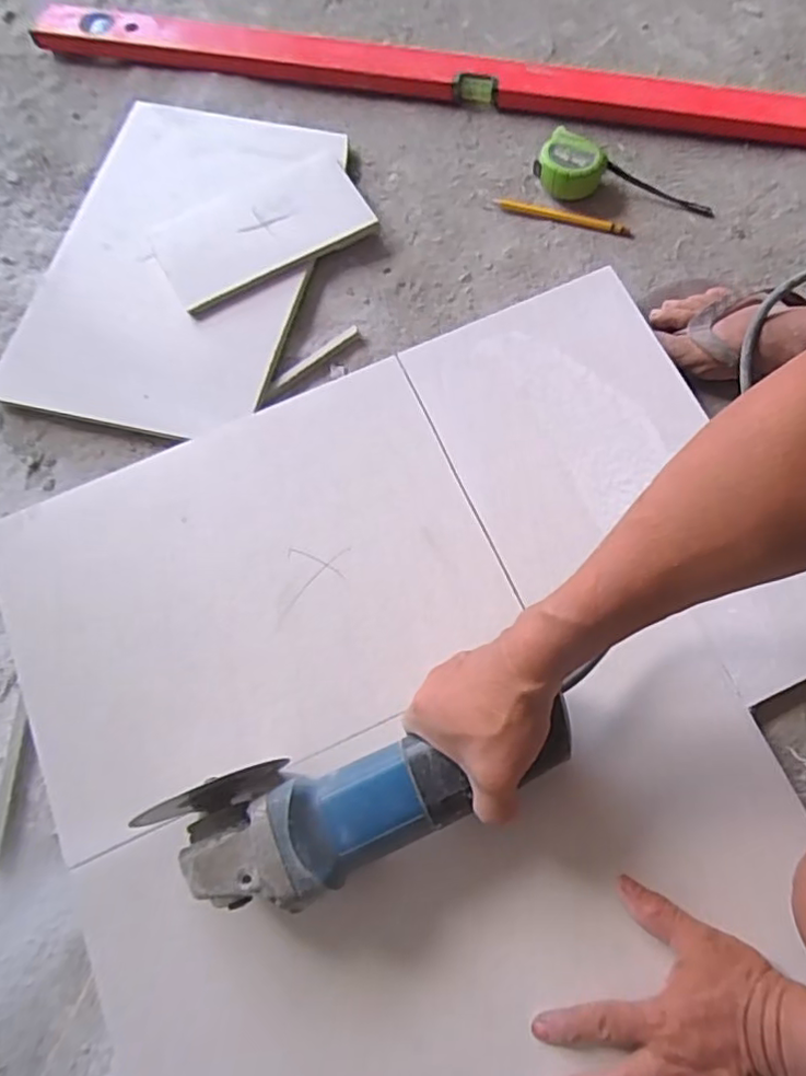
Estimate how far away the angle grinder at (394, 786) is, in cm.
42.5
